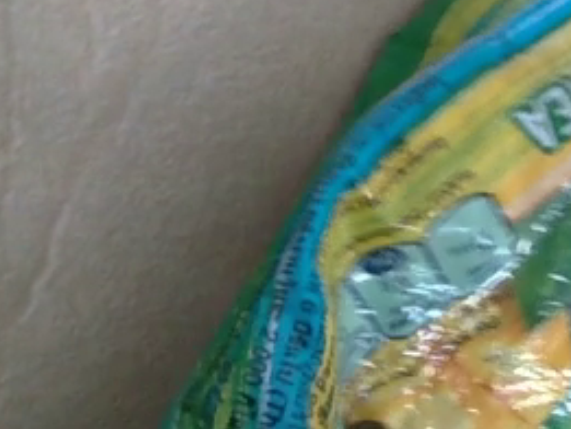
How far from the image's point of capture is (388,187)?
0.270 feet

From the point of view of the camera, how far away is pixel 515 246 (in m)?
0.085

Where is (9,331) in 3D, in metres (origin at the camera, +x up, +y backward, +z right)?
(-0.011, -0.079, -0.025)

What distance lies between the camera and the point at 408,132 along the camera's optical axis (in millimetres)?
84

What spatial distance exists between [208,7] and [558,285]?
4.6cm

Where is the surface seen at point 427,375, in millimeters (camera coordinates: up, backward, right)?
(-16, -85, 14)

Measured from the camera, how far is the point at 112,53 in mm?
80

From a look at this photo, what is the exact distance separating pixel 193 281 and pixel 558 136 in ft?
0.134

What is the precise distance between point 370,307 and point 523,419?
2.2 cm

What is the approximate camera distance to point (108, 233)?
0.084 m

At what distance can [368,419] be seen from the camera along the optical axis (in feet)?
0.274

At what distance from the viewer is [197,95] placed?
0.285 ft

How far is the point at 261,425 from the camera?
2.94 inches

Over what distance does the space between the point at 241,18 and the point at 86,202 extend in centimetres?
2.5

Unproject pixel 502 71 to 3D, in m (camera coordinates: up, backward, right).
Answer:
(0.015, -0.087, 0.023)

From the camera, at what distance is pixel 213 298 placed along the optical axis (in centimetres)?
9.3
